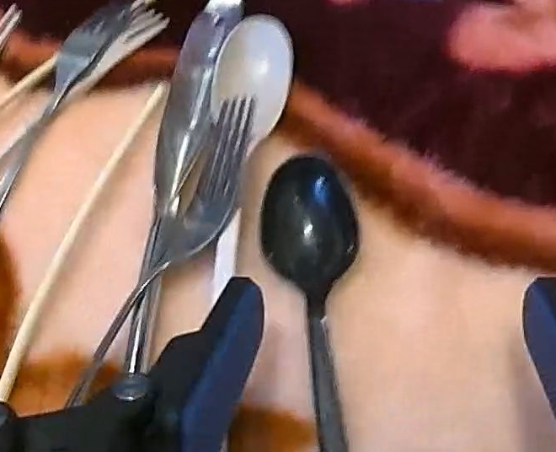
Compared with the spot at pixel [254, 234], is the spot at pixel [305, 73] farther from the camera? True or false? true
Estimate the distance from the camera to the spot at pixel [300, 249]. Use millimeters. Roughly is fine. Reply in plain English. 146 mm, roughly.
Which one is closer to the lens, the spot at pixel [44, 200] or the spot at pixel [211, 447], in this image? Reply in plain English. That would be the spot at pixel [211, 447].
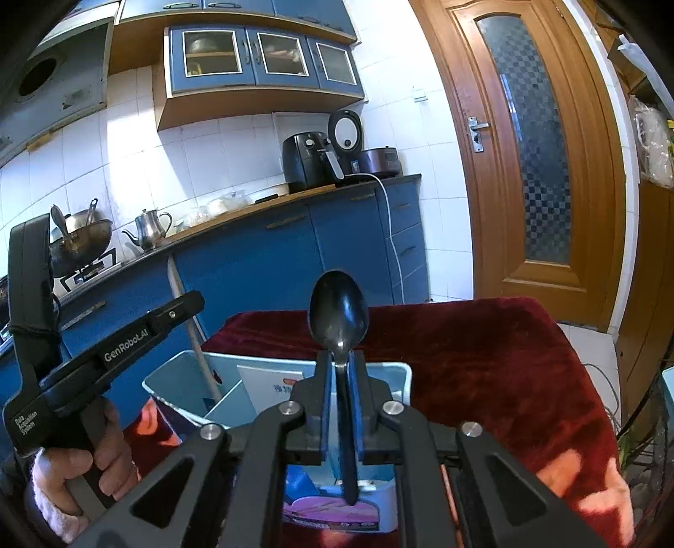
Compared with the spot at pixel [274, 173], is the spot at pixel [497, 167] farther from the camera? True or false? false
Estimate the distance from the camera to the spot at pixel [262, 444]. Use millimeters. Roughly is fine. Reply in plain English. 59 mm, roughly.
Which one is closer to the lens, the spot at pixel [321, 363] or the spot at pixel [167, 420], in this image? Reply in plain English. That would be the spot at pixel [321, 363].
